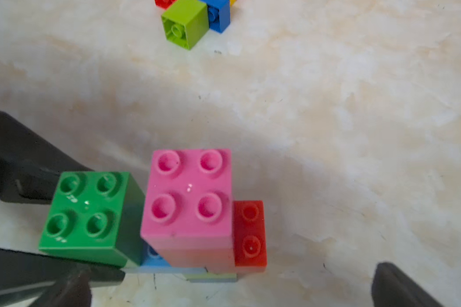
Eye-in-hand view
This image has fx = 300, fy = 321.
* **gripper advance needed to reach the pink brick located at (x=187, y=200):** 0.022 meters
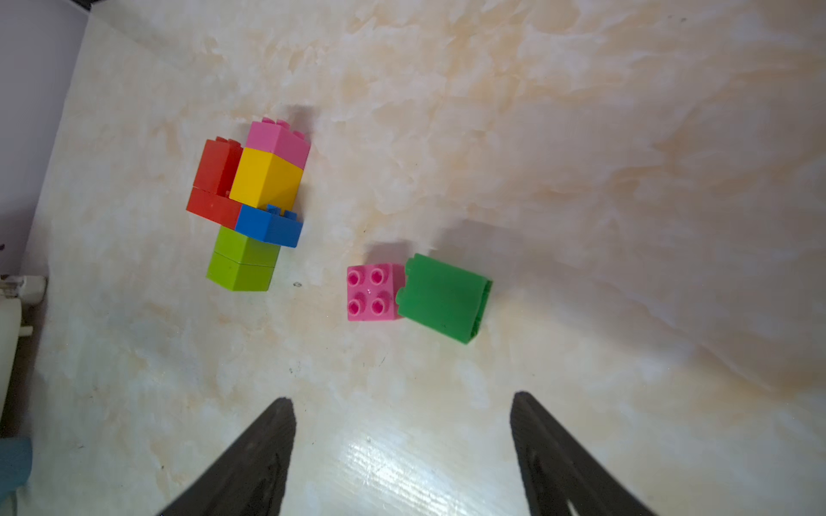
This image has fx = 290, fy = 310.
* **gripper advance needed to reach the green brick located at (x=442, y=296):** 0.057 meters
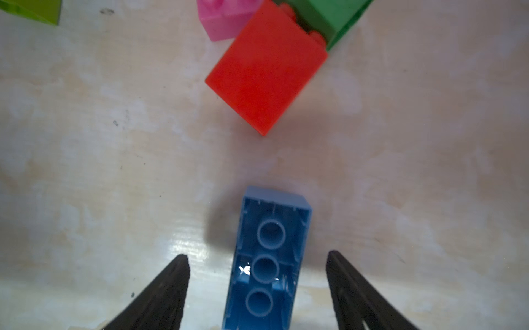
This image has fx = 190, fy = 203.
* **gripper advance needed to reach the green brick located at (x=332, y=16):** 0.024 meters
